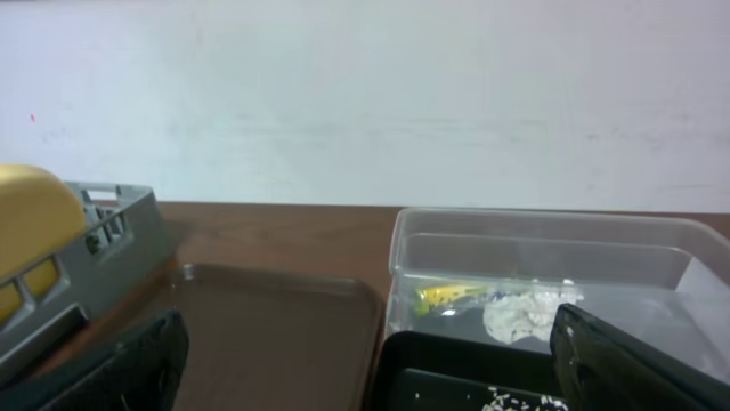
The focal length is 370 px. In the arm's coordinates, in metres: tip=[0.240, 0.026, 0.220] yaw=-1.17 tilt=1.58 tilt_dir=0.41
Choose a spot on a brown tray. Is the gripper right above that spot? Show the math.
Brown tray: at (285, 327)
Going straight down, the gripper lands: below the image
Offset right in the image ~ -0.100 m
Offset up in the image ~ 0.244 m
Image right, in the arm's axes = (cos(yaw), sin(yaw)) = (cos(-1.17), sin(-1.17)) = (0.390, -0.921)
Image up, in the arm's axes = (-sin(yaw), cos(yaw)) = (0.921, 0.390)
Move = offset right * image right + offset up * image up = -0.100 * (0.390, -0.921) + 0.244 * (0.921, 0.390) = (0.186, 0.187) m
New position = tip + move = (0.240, 0.026) + (0.186, 0.187) = (0.426, 0.213) m
Length of the move = sqrt(0.186**2 + 0.187**2) = 0.264 m
Lined up (within 0.02 m)? 0.264 >= 0.02, so no
